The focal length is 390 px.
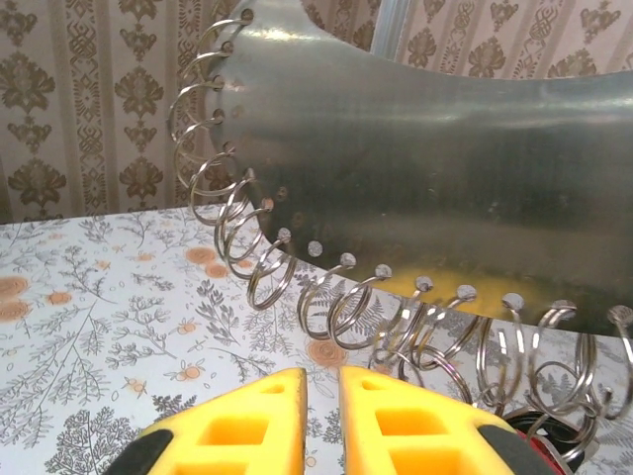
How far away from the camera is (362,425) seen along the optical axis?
64 millimetres

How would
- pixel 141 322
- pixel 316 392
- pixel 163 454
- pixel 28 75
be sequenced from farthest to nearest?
pixel 28 75 → pixel 141 322 → pixel 316 392 → pixel 163 454

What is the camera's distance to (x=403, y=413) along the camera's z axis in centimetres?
7.0

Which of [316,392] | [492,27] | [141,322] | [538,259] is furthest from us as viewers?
[492,27]

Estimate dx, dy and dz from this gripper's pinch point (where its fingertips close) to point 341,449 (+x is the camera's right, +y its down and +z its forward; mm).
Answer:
(16, 129, 205)

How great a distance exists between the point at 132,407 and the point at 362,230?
0.289 meters

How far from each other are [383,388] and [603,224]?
53 millimetres

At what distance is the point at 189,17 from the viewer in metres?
0.569

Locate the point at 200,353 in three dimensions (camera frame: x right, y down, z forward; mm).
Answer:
(-110, 108, 357)

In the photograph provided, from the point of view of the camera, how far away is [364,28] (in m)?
0.753

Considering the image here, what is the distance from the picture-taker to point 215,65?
0.341ft

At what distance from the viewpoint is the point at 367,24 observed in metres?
0.752

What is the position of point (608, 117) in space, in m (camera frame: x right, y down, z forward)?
(0.054, -0.022, 0.071)

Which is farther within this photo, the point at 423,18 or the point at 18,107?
the point at 423,18

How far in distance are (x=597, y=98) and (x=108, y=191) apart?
67.3cm

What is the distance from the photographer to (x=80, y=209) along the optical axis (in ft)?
1.985

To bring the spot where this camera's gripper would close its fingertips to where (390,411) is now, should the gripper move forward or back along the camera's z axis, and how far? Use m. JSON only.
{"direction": "back", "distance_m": 0.024}

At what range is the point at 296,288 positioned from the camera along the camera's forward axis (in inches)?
18.71

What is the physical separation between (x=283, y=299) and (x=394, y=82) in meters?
0.387

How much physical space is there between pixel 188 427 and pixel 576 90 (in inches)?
3.73

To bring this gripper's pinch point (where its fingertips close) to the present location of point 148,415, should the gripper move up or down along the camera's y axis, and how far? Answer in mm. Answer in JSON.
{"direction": "down", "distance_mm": 101}

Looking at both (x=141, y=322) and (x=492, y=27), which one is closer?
(x=141, y=322)

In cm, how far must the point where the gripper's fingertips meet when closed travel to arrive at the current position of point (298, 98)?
6.9

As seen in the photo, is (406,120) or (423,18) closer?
(406,120)

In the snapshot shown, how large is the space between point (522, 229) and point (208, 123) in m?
0.084

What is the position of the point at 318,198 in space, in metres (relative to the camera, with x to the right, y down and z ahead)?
(0.000, -0.010, 0.096)

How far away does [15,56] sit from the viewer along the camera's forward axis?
47.8cm
